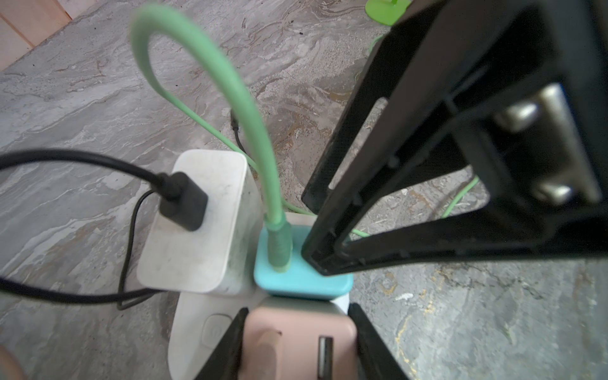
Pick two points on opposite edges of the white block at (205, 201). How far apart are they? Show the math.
True size ≈ 5.3 cm
Opposite edges: (193, 292), (212, 150)
Size in pixels = √((212 - 193)² + (292 - 150)²) = 143 px
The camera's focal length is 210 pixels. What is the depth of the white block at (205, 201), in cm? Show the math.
Depth = focal length · true size / size in pixels = 210 · 5.3 / 143 = 7.8 cm
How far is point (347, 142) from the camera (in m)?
0.103
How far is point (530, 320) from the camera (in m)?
0.146
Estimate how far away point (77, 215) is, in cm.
17.4
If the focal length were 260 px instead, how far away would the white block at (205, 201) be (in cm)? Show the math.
Depth = focal length · true size / size in pixels = 260 · 5.3 / 143 = 9.6 cm
